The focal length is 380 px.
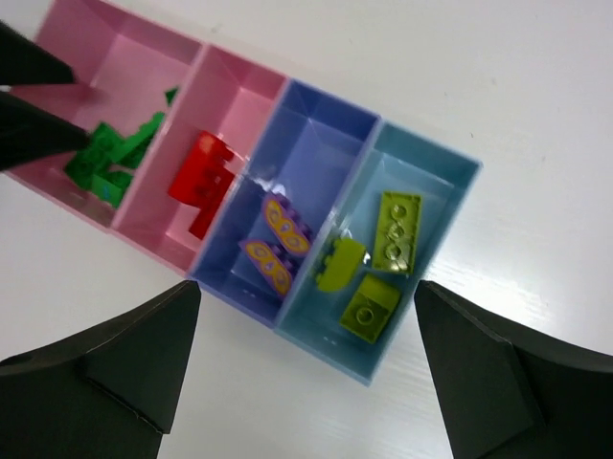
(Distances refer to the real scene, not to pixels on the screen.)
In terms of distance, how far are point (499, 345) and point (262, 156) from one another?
0.236 metres

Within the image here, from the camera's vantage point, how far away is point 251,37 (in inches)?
14.20

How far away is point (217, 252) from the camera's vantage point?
296mm

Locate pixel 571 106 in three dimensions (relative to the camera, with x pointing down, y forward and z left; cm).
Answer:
(-10.6, 30.9, -21.4)

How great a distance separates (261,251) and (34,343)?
26.2 centimetres

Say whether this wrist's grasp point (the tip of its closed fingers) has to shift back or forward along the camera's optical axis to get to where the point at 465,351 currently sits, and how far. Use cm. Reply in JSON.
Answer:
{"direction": "back", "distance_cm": 4.7}

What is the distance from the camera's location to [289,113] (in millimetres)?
295

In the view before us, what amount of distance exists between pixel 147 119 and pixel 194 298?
28.8 cm

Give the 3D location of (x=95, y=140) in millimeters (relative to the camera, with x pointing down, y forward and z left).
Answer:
(-91, 361, 211)

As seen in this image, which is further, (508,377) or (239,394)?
(239,394)

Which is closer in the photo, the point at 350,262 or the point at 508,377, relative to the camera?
the point at 508,377

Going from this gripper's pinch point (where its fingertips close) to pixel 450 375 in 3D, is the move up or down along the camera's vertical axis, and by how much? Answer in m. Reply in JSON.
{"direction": "down", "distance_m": 0.021}

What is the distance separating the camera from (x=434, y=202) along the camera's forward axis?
0.316m

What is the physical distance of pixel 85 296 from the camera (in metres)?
0.364

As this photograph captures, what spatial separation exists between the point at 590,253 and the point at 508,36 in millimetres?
196

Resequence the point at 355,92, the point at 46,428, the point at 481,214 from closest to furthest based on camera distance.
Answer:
the point at 46,428 → the point at 481,214 → the point at 355,92

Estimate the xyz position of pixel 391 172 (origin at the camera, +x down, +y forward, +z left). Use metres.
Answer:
(-0.053, 0.324, -0.067)

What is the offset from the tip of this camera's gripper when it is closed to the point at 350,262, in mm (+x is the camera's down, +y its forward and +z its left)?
(0, 143, -31)

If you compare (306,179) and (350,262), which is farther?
(306,179)

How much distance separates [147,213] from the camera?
12.41 inches

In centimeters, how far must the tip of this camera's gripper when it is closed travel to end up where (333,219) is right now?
11.8

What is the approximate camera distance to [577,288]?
0.296m

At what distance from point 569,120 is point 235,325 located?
33.4 centimetres

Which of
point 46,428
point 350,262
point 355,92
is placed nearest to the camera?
point 46,428

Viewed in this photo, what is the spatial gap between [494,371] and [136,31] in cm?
39.3

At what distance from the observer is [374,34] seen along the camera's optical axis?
13.43 inches

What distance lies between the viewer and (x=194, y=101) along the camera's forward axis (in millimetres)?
304
